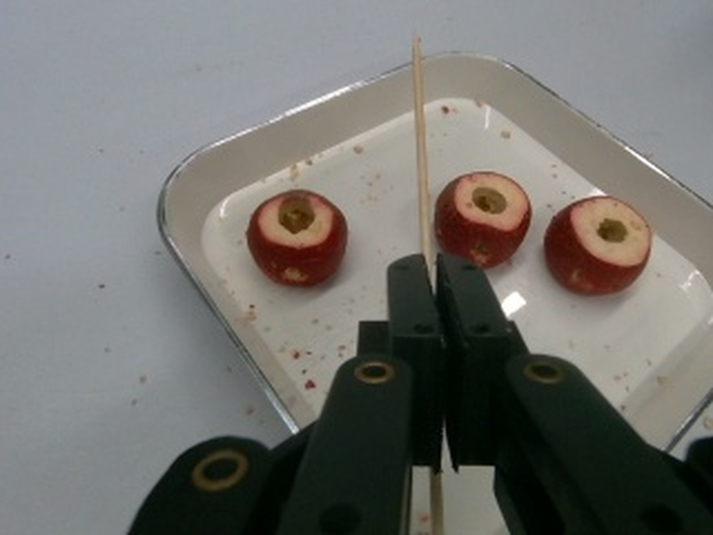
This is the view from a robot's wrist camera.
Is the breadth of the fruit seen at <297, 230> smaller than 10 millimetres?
no

